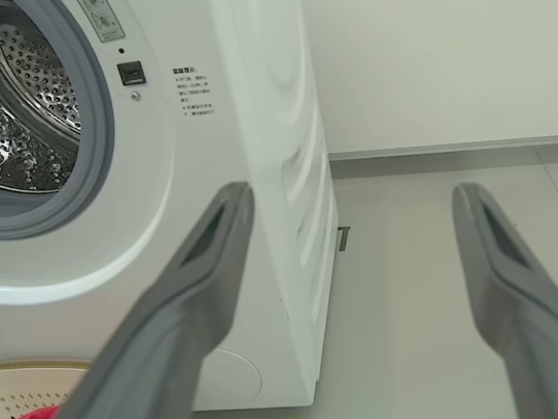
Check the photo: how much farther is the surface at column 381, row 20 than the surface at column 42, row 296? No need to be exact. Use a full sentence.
The front-to-back separation from the surface at column 42, row 296 back to the surface at column 381, row 20 is 37 cm.
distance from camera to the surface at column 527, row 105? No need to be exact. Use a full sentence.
The range from the camera to the surface at column 527, row 105 is 102 cm.
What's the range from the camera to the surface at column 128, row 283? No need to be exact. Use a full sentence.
By my estimate, the surface at column 128, row 283 is 58 cm from the camera.
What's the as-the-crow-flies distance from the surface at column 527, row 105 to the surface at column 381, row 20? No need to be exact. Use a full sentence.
A straight line from the surface at column 527, row 105 to the surface at column 381, row 20 would be 36 cm long.
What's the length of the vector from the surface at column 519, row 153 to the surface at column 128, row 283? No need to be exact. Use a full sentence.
From the surface at column 519, row 153 to the surface at column 128, row 283 it is 97 cm.
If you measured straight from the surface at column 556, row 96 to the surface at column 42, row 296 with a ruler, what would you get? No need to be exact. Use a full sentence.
Going straight from the surface at column 556, row 96 to the surface at column 42, row 296 covers 98 cm.
